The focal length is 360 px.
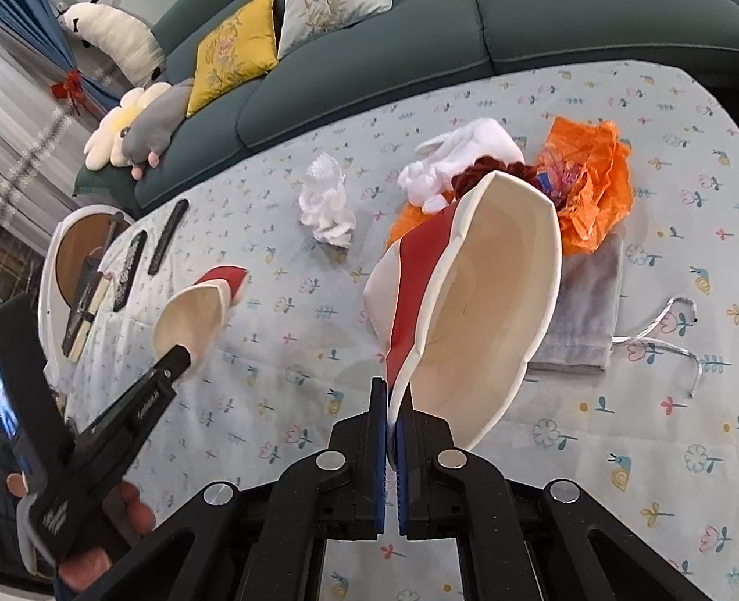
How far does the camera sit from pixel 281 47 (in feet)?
3.086

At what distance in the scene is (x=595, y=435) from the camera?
6.37 inches

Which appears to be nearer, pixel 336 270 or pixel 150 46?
pixel 336 270

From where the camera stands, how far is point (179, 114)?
1108 mm

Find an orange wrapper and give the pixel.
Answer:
(593, 189)

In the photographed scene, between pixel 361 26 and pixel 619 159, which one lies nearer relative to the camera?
pixel 619 159

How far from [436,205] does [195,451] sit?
312 millimetres

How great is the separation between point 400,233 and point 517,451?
17.0 centimetres

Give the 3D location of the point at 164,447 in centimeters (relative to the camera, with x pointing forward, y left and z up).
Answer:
(32.8, 22.8, -16.0)

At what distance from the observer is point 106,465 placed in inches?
4.47

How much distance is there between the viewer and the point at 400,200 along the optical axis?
12.65 inches

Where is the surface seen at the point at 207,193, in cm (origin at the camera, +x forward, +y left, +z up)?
(55.8, 27.9, 18.2)

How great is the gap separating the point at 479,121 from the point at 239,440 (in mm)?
336

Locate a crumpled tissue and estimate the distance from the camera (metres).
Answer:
(327,199), 0.313 metres

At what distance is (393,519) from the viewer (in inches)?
7.56

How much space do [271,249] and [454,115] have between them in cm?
24.7

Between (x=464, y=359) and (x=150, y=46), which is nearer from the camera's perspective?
(x=464, y=359)

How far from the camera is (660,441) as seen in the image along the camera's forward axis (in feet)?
0.455

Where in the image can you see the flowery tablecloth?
[709, 433]

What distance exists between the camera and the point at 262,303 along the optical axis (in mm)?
349
